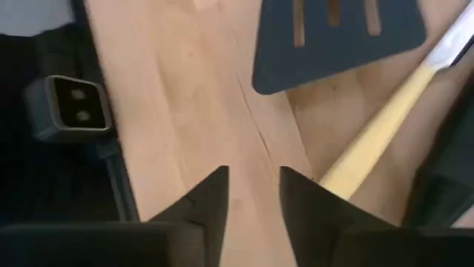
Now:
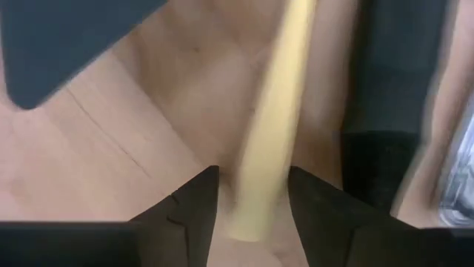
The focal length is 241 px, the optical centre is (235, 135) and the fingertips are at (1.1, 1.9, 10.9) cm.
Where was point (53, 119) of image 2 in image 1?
[223, 99]
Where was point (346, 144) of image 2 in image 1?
[422, 178]
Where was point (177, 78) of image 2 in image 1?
[314, 100]
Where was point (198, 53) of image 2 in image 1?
[334, 90]
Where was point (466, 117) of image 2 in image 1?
out of view
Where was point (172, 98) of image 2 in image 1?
[306, 111]
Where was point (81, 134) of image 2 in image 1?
[237, 113]
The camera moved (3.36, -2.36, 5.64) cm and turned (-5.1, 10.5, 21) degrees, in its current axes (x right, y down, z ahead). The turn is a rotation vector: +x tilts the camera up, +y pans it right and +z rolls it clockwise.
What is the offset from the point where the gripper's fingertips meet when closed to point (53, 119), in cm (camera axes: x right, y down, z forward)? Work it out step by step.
Same point in image 1: (223, 99)
Lens distortion: small
Without the rotation = (223, 99) rotated by (5.1, -10.5, -21) degrees = (161, 91)
Shift in x = 161 − 53 = 108 px
Pixels from centre = 161 − 235 = -74 px
Depth = (focal length × move right − pixels from centre × move ahead) ÷ shift = (241 × 3.36 − (-74) × 5.64) ÷ 108 = (809.76 − (-417.36)) ÷ 108 = 1227.12 ÷ 108 = 11.4 cm
Right of the camera = (x − centre x) × depth ÷ focal length = (53 − 235) × 11.4 ÷ 241 = -8.6 cm
Down from the camera = (y − centre y) × depth ÷ focal length = (119 − 135) × 11.4 ÷ 241 = -0.8 cm
From the fingertips = (right, down, depth) − fingertips = (-8.6, -0.8, 11.4) − (1.1, 1.9, 10.9) = (-9.7, -2.7, 0.5) cm
Between the fingers? no
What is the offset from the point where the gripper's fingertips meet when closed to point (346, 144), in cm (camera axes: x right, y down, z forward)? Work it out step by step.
Same point in image 1: (422, 178)
Lens distortion: small
Without the rotation = (422, 178) rotated by (5.1, -10.5, -21) degrees = (359, 99)
Shift in y = 99 − 144 = -45 px
Pixels from centre = 99 − 135 = -36 px
Depth = (focal length × move down − pixels from centre × move ahead) ÷ shift = (241 × (-2.36) − (-36) × 5.64) ÷ (-45) = (-568.76 − (-203.04)) ÷ (-45) = -365.72 ÷ (-45) = 8.1 cm
Right of the camera = (x − centre x) × depth ÷ focal length = (346 − 235) × 8.1 ÷ 241 = 3.7 cm
Down from the camera = (y − centre y) × depth ÷ focal length = (144 − 135) × 8.1 ÷ 241 = 0.3 cm
From the fingertips = (right, down, depth) − fingertips = (3.7, 0.3, 8.1) − (1.1, 1.9, 10.9) = (2.6, -1.6, -2.8) cm
Between the fingers? no
